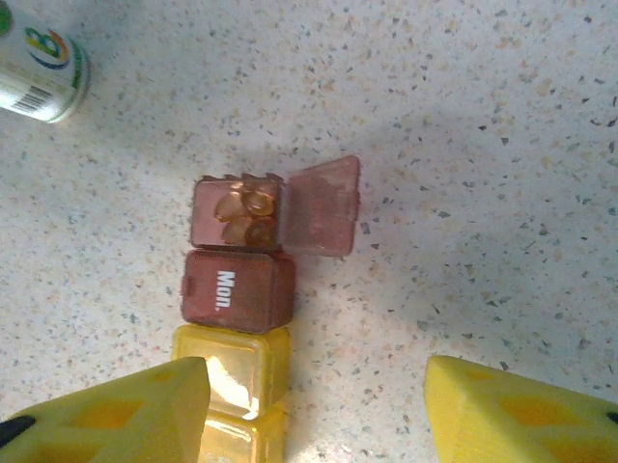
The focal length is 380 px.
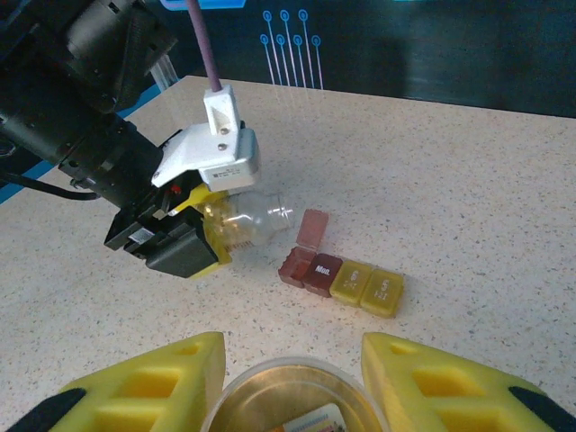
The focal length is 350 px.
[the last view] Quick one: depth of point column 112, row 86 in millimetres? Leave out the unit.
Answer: 225
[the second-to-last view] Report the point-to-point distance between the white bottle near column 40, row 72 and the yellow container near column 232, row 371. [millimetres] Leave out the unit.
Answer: 180
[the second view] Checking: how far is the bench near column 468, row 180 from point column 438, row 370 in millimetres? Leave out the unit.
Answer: 393
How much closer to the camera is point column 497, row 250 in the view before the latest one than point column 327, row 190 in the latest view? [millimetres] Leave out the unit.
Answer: 326
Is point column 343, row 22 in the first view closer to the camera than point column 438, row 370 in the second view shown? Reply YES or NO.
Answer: NO
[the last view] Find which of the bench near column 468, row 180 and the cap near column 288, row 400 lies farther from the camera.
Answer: bench
